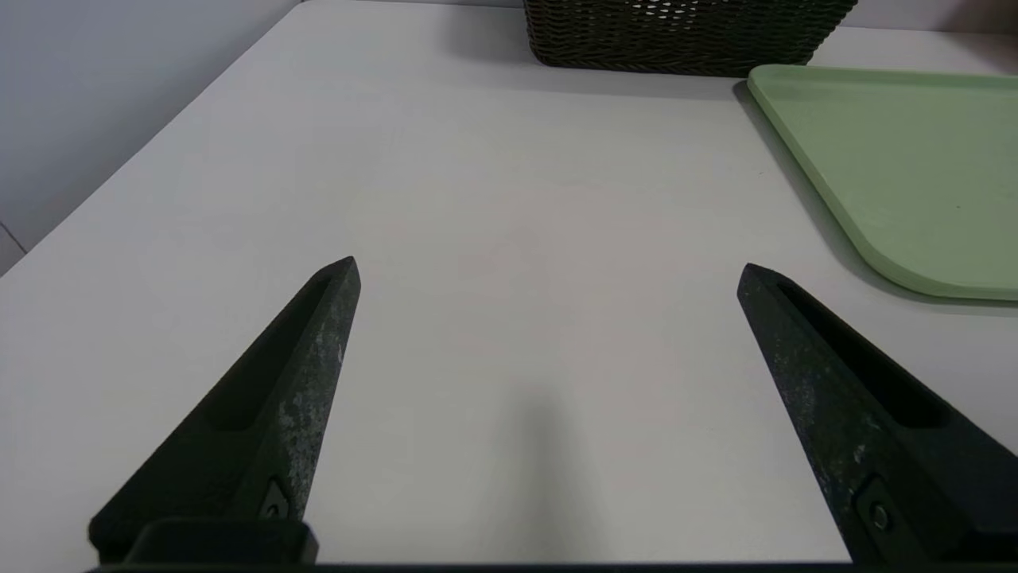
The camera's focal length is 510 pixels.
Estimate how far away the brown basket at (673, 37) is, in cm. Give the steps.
Real size ≈ 23.4 cm
Edge pixels: (530, 38), (824, 38)
Size in the image = 824 − 530 = 294 px
Distance from the camera = focal length × real size / size in the image = 510 × 23.4 / 294 = 40.6 cm
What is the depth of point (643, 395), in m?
0.20
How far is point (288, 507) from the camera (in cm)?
8.0
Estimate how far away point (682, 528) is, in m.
0.17
